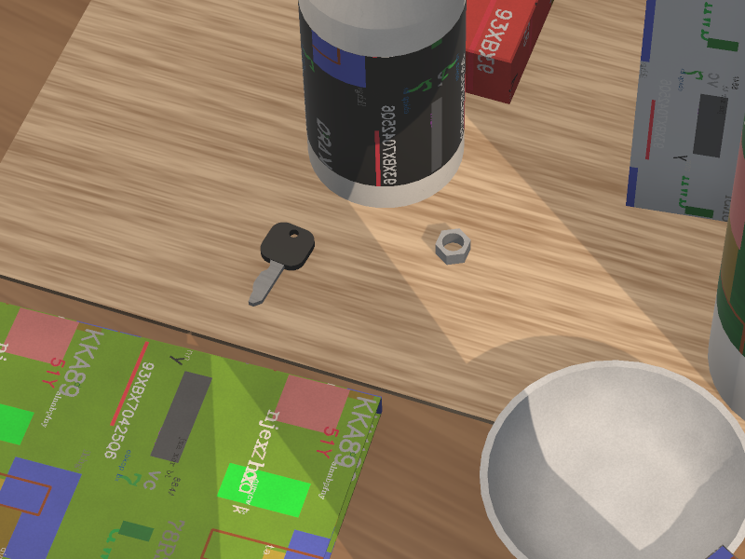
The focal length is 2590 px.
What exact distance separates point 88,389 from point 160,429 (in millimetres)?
35

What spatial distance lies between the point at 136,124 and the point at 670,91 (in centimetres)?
23.8

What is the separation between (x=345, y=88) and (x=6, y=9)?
0.668 feet

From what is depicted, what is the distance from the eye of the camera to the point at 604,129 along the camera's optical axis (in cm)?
109.8

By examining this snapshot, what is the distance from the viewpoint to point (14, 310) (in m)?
1.040

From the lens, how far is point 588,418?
1005 mm

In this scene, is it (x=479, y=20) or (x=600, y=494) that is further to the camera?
(x=479, y=20)

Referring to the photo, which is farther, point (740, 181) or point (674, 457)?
point (674, 457)

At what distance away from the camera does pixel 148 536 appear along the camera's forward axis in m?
0.980

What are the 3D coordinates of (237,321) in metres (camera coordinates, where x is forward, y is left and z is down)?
(1.046, 0.054, 0.017)

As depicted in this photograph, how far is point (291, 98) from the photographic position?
111.1cm

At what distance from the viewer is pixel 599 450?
1.003 metres

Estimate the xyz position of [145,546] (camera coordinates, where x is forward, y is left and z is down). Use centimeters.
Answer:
(97.7, 8.6, 10.1)

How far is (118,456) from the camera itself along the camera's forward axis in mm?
1000

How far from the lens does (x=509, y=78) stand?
1092mm

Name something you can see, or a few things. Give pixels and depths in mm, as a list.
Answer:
- bowl (615, 467): 999 mm

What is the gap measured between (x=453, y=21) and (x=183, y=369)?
6.80 inches

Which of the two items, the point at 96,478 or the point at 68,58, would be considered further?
the point at 68,58
